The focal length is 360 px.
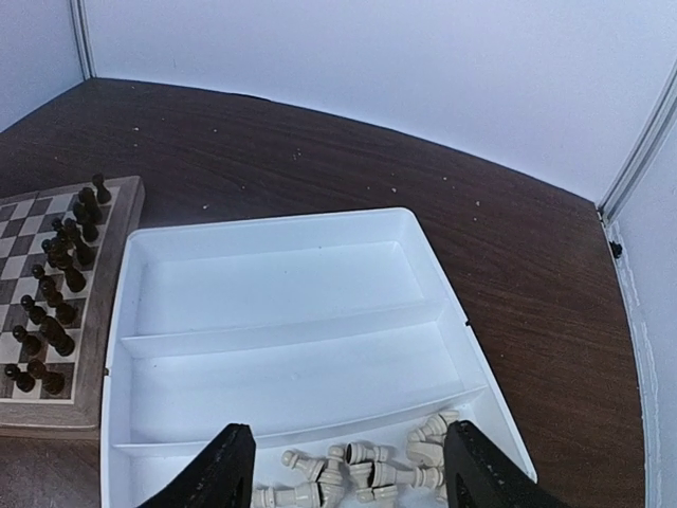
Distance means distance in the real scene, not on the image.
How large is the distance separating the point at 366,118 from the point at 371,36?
0.471 ft

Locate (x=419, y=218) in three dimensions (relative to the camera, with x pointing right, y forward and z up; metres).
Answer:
(0.088, 0.407, 0.038)

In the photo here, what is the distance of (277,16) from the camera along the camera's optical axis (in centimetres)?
50.5

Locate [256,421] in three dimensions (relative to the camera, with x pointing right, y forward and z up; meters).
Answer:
(-0.061, 0.230, -0.121)

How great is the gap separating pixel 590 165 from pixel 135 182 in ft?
2.194

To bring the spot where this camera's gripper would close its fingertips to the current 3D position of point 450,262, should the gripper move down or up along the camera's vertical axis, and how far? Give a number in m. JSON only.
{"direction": "up", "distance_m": 0.042}

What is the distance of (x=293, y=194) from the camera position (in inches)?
16.15

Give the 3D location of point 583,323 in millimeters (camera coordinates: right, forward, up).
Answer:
(262, 326, -79)

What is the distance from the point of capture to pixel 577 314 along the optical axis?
1.094ft

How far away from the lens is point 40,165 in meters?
0.406

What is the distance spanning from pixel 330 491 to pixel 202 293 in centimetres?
19.3

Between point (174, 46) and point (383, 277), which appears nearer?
point (383, 277)

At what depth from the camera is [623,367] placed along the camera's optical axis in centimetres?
28.9

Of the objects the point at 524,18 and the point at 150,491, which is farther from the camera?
the point at 524,18

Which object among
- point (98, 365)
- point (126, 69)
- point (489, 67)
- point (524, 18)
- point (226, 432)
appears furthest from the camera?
point (126, 69)

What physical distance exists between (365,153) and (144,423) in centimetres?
42.3

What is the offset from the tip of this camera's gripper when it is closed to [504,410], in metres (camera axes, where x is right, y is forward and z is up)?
(0.109, 0.122, -0.055)

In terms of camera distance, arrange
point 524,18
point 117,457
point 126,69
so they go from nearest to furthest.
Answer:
point 117,457
point 524,18
point 126,69

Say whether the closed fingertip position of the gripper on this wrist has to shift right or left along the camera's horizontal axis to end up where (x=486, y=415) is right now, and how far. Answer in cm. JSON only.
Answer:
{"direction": "right", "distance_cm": 10.2}

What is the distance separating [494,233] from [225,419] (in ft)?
1.155

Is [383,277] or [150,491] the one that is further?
[383,277]

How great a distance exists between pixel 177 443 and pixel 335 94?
55.5 centimetres

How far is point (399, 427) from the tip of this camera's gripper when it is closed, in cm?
16.8

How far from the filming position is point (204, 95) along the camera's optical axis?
59.0 cm

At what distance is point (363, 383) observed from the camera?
0.261 m

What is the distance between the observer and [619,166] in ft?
1.543

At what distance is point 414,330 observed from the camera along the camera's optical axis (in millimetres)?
299
